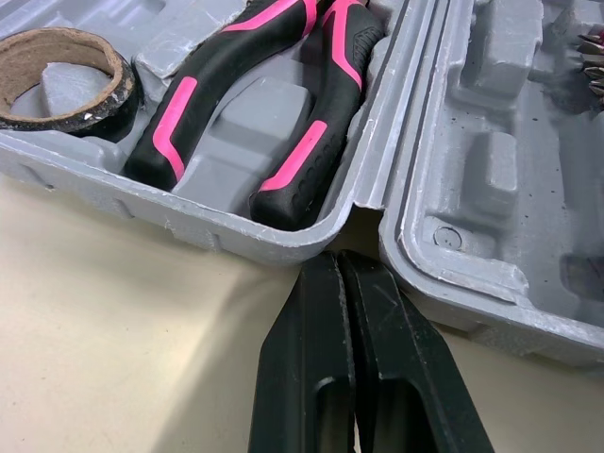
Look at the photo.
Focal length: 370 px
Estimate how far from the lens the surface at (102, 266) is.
approx. 10.2 centimetres
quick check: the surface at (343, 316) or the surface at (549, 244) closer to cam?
the surface at (343, 316)
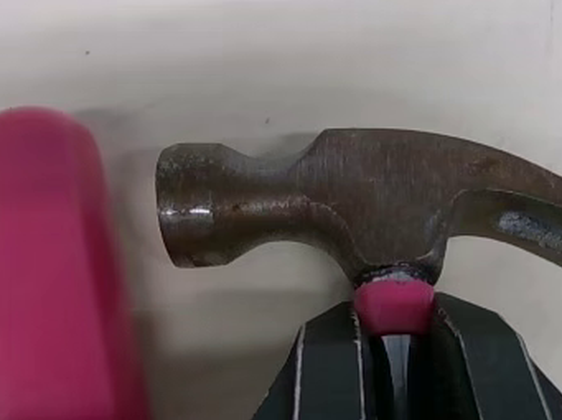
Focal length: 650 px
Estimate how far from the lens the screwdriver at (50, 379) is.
approx. 8.7 centimetres
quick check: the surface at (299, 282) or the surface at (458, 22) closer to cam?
the surface at (299, 282)
